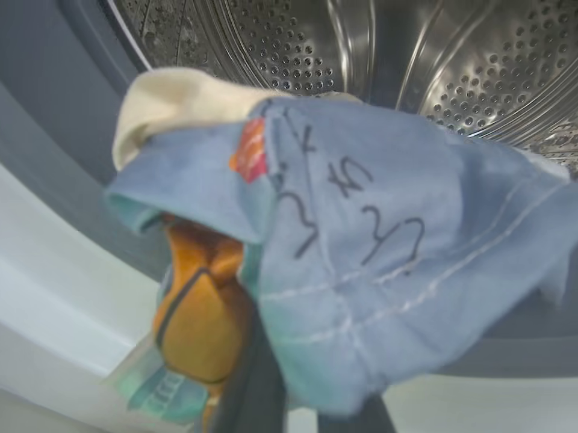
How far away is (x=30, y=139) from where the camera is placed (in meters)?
0.11

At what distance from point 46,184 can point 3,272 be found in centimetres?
7.1

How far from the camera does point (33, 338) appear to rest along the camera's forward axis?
0.16 m

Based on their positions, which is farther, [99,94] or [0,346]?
[0,346]

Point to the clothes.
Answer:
(346, 240)

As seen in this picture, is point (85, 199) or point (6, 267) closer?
point (85, 199)

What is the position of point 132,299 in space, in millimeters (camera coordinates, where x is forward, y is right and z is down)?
(148, -75, 40)

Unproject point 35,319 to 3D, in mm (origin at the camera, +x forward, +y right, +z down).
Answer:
(156, -130, 53)

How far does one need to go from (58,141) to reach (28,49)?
3.8 cm

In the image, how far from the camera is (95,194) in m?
0.12

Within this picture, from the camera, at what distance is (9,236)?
5.34 inches

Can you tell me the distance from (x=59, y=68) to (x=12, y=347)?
6.01 inches

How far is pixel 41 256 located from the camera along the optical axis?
0.14m

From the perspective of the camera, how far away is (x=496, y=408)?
0.435 ft

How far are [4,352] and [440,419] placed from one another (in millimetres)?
247

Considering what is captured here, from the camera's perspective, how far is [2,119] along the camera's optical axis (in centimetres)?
10.6

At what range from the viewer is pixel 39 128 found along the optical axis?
4.38 inches
